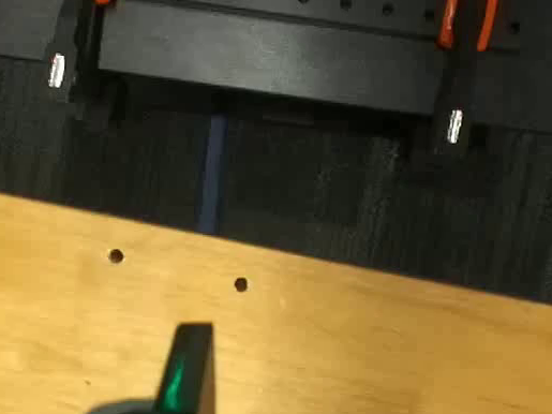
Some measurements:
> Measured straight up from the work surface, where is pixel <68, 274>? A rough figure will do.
It's 0 centimetres up.
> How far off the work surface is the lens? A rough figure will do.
The camera is at 49 centimetres.
